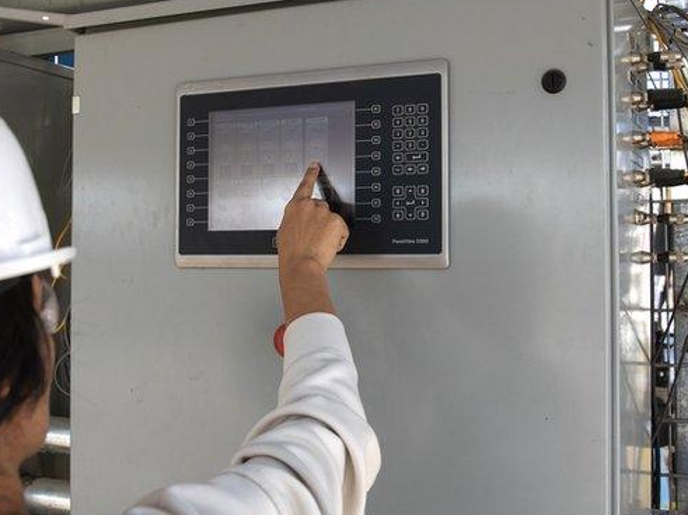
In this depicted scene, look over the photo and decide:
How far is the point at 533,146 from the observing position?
1.37 m

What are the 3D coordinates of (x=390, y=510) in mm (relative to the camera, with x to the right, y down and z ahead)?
(74, 414, 1470)

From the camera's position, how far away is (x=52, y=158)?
2.28m

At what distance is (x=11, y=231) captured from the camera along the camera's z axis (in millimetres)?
834

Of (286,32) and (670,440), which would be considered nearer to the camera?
(286,32)

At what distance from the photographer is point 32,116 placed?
7.35 feet

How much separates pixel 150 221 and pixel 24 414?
2.79 feet

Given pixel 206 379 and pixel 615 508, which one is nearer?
pixel 615 508

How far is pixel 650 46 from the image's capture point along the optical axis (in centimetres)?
178

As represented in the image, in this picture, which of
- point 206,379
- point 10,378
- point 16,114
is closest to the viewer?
point 10,378

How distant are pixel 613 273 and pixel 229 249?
631mm

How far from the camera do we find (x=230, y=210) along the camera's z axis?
1545 mm

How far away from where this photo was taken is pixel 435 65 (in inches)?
56.0

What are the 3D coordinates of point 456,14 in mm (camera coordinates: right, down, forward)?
(174, -382, 1421)

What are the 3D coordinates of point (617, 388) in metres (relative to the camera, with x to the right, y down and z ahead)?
(0.40, 0.19, 1.36)

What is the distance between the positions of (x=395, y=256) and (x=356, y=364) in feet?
0.64

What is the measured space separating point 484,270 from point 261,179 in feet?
1.32

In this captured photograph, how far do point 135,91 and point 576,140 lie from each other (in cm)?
80

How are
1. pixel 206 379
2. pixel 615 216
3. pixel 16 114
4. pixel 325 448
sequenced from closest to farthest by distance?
pixel 325 448 < pixel 615 216 < pixel 206 379 < pixel 16 114

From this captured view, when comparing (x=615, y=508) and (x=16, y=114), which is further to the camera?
(x=16, y=114)

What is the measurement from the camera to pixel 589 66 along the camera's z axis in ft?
4.40

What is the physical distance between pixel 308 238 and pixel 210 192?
30cm

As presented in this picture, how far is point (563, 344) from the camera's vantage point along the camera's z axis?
1353 millimetres
